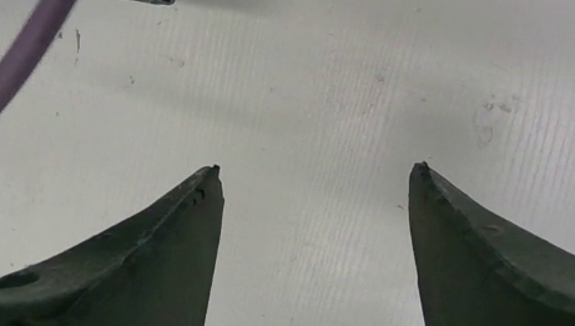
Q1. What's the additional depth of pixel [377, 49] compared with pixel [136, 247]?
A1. 25.0 centimeters

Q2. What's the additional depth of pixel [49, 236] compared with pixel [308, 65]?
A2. 8.3 centimeters

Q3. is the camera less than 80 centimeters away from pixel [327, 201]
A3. yep

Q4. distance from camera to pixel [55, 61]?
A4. 41.5 centimeters

